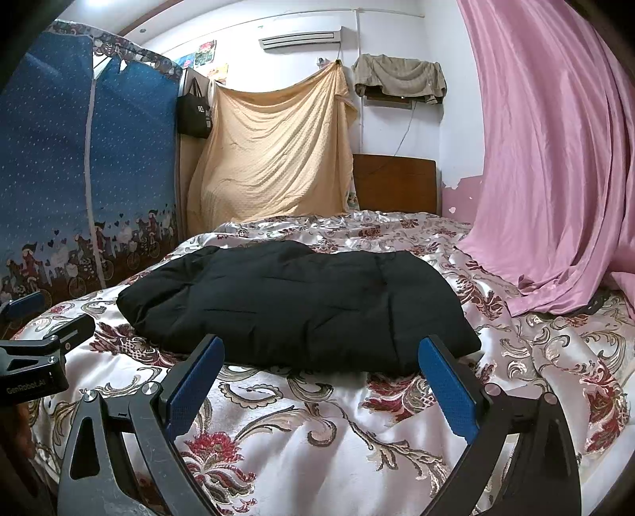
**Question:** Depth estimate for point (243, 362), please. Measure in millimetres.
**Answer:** It's roughly 277 millimetres from the lens.

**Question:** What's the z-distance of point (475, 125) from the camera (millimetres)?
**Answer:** It's roughly 1141 millimetres from the lens.

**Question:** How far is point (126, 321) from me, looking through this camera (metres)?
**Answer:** That's 0.306 metres.

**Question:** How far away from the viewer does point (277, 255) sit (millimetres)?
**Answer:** 385 millimetres or so.

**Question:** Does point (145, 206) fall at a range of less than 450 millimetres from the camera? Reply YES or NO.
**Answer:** NO

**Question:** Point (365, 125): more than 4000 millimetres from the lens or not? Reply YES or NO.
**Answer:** NO

